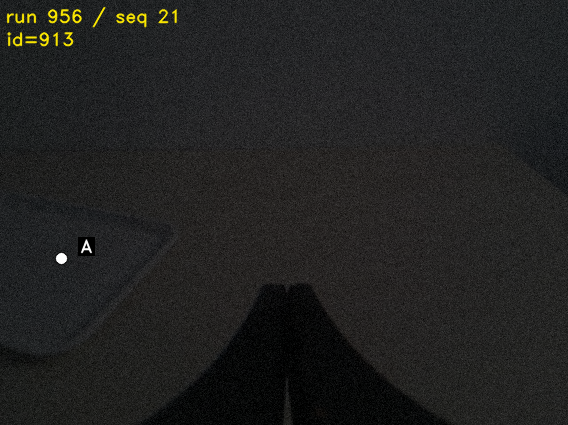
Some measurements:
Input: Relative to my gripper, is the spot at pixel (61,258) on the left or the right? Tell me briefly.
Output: To line up with the spot at pixel (61,258), the gripper must shift left.
